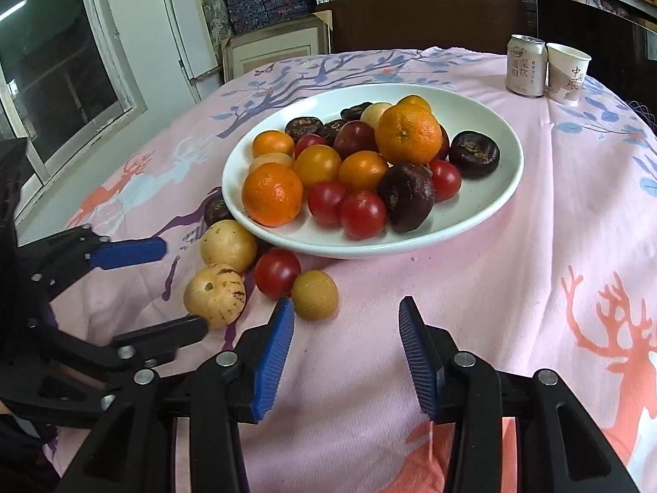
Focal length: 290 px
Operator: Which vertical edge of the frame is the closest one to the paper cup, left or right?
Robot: Right.
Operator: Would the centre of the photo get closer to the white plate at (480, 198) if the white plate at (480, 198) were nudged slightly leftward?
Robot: Yes.
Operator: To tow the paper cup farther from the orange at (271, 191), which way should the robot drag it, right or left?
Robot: Right.
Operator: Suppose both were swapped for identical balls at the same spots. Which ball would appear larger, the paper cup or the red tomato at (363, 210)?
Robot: The red tomato.
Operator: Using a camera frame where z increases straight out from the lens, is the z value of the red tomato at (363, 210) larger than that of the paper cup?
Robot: No.
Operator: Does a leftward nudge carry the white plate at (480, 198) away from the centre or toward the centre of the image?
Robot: Toward the centre.
